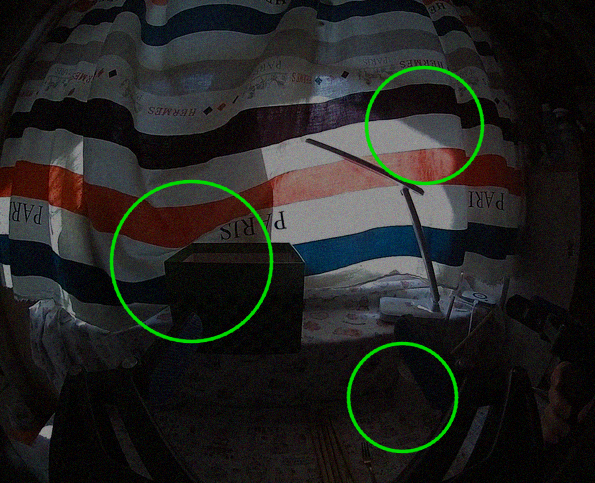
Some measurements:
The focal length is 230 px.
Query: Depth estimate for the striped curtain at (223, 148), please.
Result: Approximately 0.287 m.
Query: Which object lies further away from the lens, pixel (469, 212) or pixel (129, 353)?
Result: Pixel (469, 212) is farther.
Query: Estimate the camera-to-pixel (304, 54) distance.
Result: It's roughly 0.286 m from the lens.
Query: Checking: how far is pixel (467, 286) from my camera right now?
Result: That's 0.484 m.
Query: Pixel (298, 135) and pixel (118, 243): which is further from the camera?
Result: Probably pixel (298, 135).
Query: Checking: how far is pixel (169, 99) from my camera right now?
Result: About 0.297 m.
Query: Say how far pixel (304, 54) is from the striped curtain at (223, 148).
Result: Around 0.225 m, point to point.
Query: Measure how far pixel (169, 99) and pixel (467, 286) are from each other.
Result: That's roughly 0.803 m.
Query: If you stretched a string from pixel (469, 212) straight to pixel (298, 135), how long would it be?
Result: Straight line: 0.387 m.
